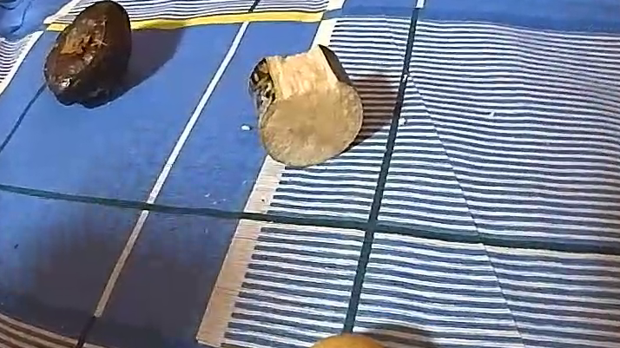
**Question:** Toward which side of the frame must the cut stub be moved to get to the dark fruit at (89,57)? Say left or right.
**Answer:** left

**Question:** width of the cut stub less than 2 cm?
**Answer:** no

